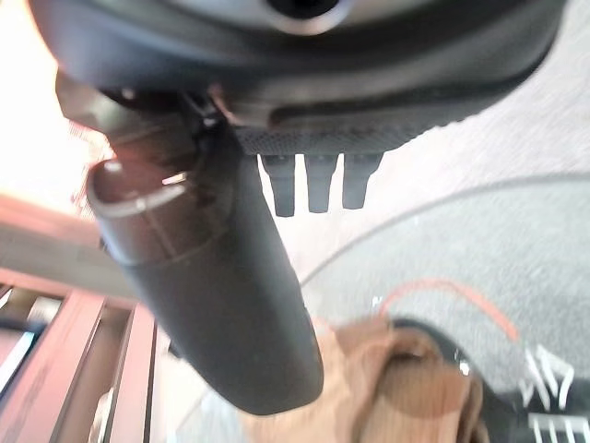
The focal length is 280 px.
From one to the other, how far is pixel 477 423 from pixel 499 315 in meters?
0.062

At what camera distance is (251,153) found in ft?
0.227

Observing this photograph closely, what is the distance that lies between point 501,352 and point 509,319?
0.019 meters

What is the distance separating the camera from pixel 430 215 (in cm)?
23.7

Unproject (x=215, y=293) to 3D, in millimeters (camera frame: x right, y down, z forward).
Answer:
(-18, 14, 63)

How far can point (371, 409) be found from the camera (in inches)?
5.83

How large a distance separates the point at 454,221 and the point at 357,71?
0.669ft

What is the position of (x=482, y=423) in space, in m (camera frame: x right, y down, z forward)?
(0.097, 0.098, 0.142)

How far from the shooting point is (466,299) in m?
0.188

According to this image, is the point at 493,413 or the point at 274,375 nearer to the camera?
the point at 274,375

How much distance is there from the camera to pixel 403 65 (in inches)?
1.83

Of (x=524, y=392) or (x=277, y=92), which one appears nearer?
(x=277, y=92)

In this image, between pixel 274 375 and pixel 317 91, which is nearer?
pixel 317 91

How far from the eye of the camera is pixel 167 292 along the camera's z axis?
0.201 feet

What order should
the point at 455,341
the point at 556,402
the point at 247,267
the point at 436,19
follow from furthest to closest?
1. the point at 455,341
2. the point at 556,402
3. the point at 247,267
4. the point at 436,19

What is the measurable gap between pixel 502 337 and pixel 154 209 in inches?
7.70

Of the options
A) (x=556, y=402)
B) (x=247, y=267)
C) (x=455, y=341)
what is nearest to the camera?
(x=247, y=267)

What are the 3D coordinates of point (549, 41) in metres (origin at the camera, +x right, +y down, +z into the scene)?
(0.043, -0.032, 0.046)

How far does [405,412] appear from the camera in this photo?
138 mm

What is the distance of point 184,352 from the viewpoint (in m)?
0.073

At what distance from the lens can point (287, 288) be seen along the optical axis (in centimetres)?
7.5

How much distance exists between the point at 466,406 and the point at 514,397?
33 mm

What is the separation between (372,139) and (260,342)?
58 millimetres
